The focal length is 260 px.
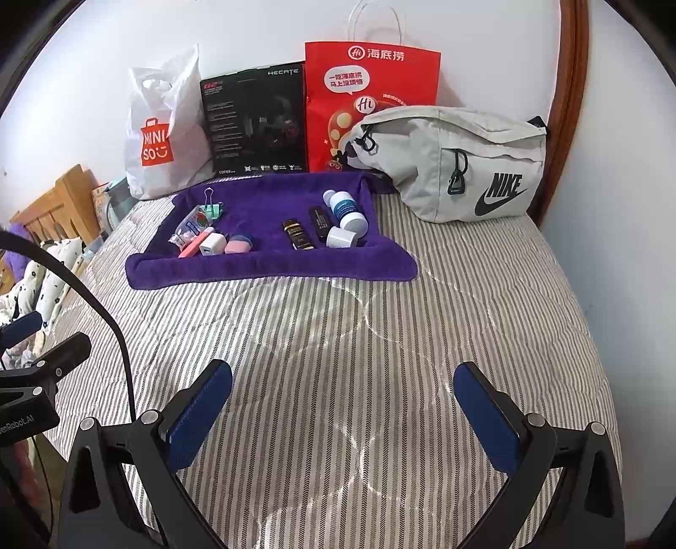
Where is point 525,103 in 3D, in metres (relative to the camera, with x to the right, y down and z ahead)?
(0.430, -0.436, 0.381)

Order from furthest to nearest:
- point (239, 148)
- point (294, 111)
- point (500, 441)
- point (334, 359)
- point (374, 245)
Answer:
1. point (239, 148)
2. point (294, 111)
3. point (374, 245)
4. point (334, 359)
5. point (500, 441)

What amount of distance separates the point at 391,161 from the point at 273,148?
252mm

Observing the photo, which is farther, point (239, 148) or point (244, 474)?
point (239, 148)

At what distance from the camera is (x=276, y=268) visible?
0.299 m

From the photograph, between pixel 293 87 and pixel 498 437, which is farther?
pixel 293 87

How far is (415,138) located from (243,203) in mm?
301

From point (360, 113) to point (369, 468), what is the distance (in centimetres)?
48.8

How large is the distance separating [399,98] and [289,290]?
0.365m

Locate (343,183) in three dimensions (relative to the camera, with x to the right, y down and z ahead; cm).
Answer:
(0.0, -17.8, 42.1)

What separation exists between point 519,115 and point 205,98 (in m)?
0.694

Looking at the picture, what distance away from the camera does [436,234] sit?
37.3cm

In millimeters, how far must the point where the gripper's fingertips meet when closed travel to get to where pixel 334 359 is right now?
119

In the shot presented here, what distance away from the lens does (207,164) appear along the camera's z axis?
1.547 feet

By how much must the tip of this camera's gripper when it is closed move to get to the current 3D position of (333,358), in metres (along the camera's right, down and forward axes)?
(-0.011, 0.032, 0.114)

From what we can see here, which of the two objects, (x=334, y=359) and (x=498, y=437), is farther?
(x=334, y=359)

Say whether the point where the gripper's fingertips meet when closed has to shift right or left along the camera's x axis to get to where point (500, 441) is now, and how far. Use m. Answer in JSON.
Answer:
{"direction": "right", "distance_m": 0.051}

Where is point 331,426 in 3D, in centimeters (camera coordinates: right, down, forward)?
(-1.0, 11.9, 20.0)

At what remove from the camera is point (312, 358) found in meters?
0.244

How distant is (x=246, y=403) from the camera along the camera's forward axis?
0.689 ft

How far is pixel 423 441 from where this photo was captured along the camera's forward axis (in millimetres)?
189

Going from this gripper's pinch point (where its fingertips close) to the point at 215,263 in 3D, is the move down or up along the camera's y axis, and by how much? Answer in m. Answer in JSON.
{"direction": "up", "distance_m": 0.065}

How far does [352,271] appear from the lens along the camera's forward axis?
301mm

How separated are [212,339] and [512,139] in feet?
1.776

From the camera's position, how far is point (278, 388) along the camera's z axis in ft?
0.726

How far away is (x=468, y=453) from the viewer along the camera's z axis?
177 mm

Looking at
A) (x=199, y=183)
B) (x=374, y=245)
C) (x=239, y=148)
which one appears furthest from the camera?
(x=199, y=183)
